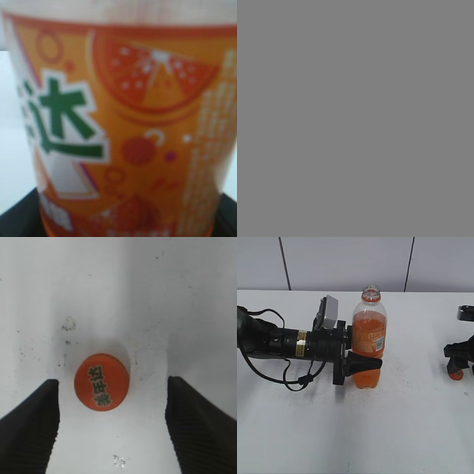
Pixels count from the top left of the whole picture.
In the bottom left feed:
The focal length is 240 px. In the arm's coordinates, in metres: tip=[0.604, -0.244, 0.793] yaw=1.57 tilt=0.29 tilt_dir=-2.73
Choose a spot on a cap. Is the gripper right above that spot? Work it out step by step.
Cap: pixel (102, 380)
Where the gripper would land: (113, 394)
Gap right in the picture: about -0.006 m
Gap up in the picture: about 0.007 m
Picture right, in the arm's axes = (cos(yaw), sin(yaw)) = (cos(1.57), sin(1.57)) = (0.001, 1.000)
Picture up, in the arm's axes = (-sin(yaw), cos(yaw)) = (-1.000, 0.001)
Move = gap right * picture right + gap up * picture up = -0.006 * (0.001, 1.000) + 0.007 * (-1.000, 0.001) = (-0.007, -0.006) m
New position = tip + move = (0.604, -0.244) + (-0.007, -0.006) = (0.597, -0.250) m
Length of the move = sqrt((-0.007)^2 + (-0.006)^2) = 0.009 m
Lined up (within 0.02 m)? 0.009 < 0.02, so yes
